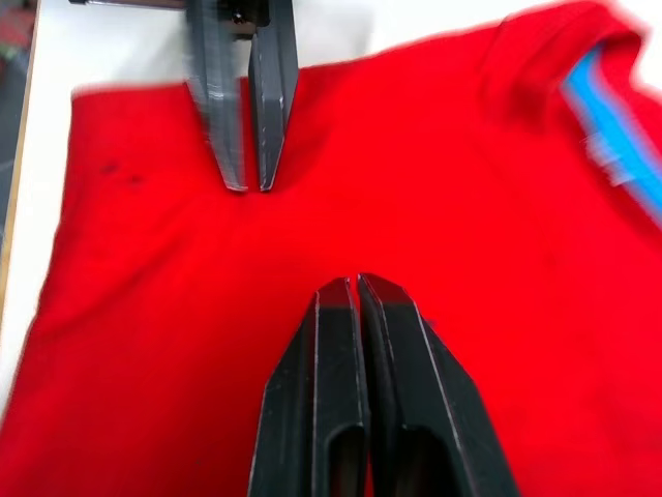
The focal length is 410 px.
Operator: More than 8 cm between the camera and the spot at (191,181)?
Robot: yes
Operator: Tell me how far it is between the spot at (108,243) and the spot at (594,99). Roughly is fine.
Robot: The real-world distance between the spot at (108,243) and the spot at (594,99) is approximately 19 cm.
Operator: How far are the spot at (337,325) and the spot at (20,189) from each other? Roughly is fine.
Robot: The 3D distance between the spot at (337,325) and the spot at (20,189) comes to 12 cm.
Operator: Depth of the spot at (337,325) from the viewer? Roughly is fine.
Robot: The spot at (337,325) is at a depth of 7 cm.
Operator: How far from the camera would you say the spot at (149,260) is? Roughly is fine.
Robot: The spot at (149,260) lies at roughly 12 cm from the camera.
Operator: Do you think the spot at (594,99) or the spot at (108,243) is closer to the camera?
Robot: Weighing the spot at (594,99) against the spot at (108,243) for camera distance, the nearer is the spot at (108,243).
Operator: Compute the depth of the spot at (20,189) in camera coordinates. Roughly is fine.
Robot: The distance from the camera to the spot at (20,189) is 13 cm.
